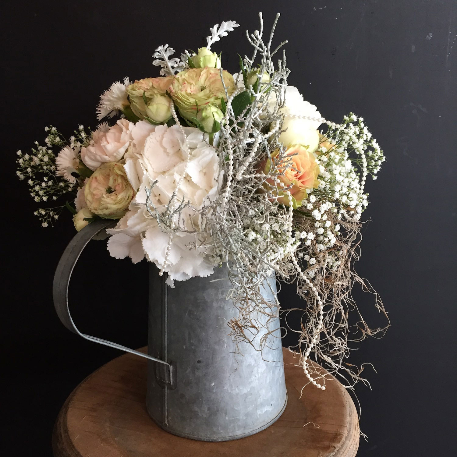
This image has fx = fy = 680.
The camera sees the handle bracket at a depth of 28.4 inches.
The camera sees the galvanized metal pitcher at a depth of 30.7 inches.
The camera sees the white hydrangea bloom at pixel 161,182 at a depth of 27.2 inches.
The camera sees the flower arrangement at a depth of 27.8 inches.
